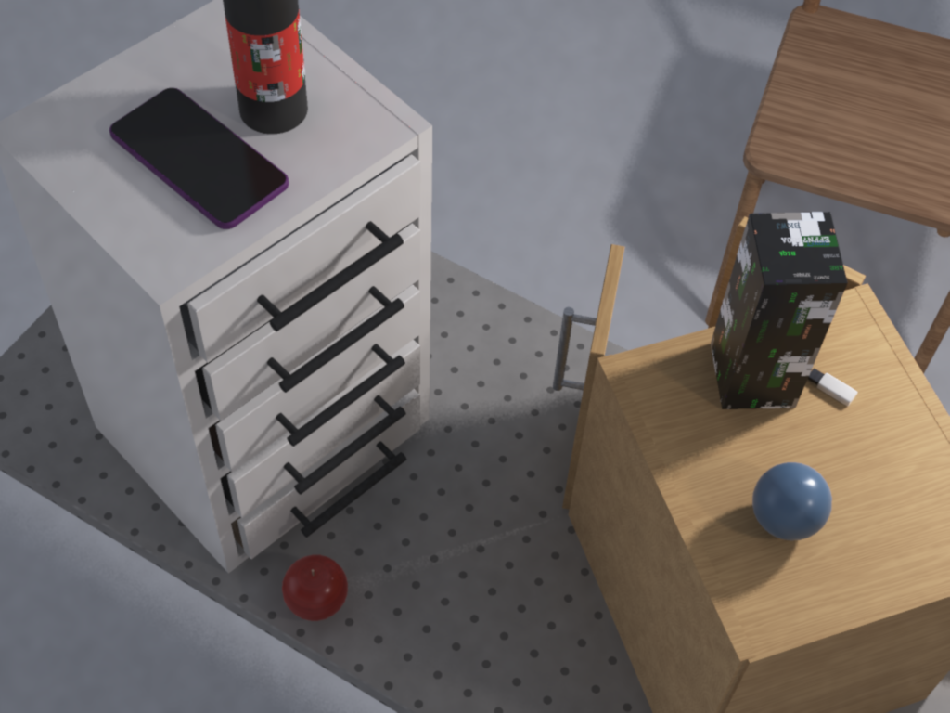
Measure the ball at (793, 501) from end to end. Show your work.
True size ~ 6.5 cm
Endpoints: (752, 501), (831, 501)
Size in pixels = 831 - 752 = 79 px
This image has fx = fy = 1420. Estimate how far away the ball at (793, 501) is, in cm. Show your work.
Depth = focal length * true size / size in pixels = 1420 * 6.5 / 79 = 116.8 cm
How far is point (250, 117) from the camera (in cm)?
122.8
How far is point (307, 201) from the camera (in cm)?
119.6
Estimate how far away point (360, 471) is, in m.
1.586
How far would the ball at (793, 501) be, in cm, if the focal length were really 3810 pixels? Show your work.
Depth = focal length * true size / size in pixels = 3810 * 6.5 / 79 = 313.5 cm
